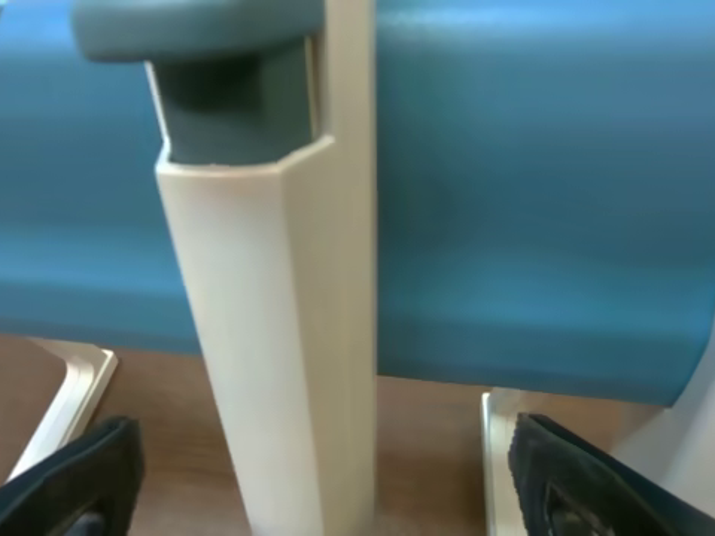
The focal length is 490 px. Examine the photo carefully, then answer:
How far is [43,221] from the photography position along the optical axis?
0.096 m

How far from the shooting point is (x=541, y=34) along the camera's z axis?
0.228 feet

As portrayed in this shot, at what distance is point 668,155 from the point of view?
0.242ft

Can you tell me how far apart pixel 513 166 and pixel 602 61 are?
0.059ft

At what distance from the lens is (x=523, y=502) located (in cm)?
9.6

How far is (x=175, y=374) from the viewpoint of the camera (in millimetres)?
352

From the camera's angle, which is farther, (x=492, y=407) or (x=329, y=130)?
(x=492, y=407)

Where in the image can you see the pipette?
(277, 328)

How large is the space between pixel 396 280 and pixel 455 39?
41 millimetres

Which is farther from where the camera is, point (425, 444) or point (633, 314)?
point (425, 444)

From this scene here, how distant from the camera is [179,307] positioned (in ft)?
0.331

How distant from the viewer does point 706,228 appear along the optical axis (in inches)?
3.10

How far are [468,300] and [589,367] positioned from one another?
0.027 meters

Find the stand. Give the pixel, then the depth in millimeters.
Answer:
(568, 195), 79 millimeters

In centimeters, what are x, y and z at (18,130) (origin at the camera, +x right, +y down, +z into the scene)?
(-6.2, -2.5, 8.5)

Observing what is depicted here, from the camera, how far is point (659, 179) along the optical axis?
0.076 m

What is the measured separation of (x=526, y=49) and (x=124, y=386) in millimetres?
359

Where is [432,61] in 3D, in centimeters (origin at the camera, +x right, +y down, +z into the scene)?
(1.1, -3.0, 7.2)

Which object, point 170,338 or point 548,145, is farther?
point 170,338
